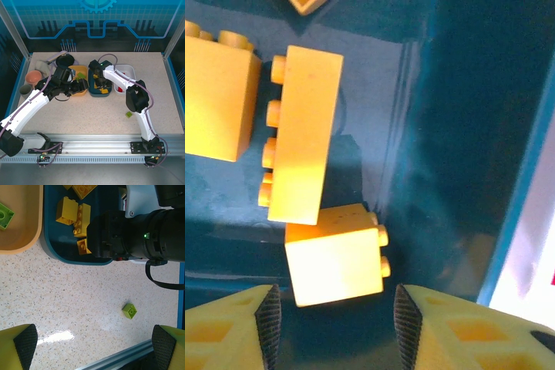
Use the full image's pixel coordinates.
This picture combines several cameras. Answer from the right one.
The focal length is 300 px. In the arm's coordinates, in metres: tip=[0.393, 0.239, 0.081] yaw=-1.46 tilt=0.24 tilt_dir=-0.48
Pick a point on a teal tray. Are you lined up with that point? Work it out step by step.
Teal tray: at (456, 116)
Where the gripper would land: (326, 252)
Offset right in the picture ~ 0.052 m
Offset up in the picture ~ 0.054 m
Picture right, in the arm's axes = (cos(yaw), sin(yaw)) = (cos(-1.46), sin(-1.46)) = (0.111, -0.994)
Picture up, in the arm's axes = (-sin(yaw), cos(yaw)) = (0.994, 0.111)
Move = offset right * picture right + offset up * picture up = 0.052 * (0.111, -0.994) + 0.054 * (0.994, 0.111) = (0.059, -0.046) m
Target = tip + move = (0.393, 0.239) + (0.059, -0.046) = (0.452, 0.193) m
Distance to move = sqrt(0.059**2 + (-0.046)**2) = 0.075 m
Lined up (within 0.02 m)? 0.075 >= 0.02, so no
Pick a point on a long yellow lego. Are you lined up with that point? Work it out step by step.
Long yellow lego: at (302, 135)
Where the gripper would land: (326, 252)
Offset right in the picture ~ -0.008 m
Offset up in the picture ~ 0.048 m
Picture right, in the arm's axes = (cos(yaw), sin(yaw)) = (cos(-1.46), sin(-1.46)) = (0.111, -0.994)
Picture up, in the arm's axes = (-sin(yaw), cos(yaw)) = (0.994, 0.111)
Move = offset right * picture right + offset up * picture up = -0.008 * (0.111, -0.994) + 0.048 * (0.994, 0.111) = (0.047, 0.013) m
Target = tip + move = (0.393, 0.239) + (0.047, 0.013) = (0.440, 0.252) m
Distance to move = sqrt(0.047**2 + 0.013**2) = 0.049 m
Lined up (within 0.02 m)? 0.049 >= 0.02, so no
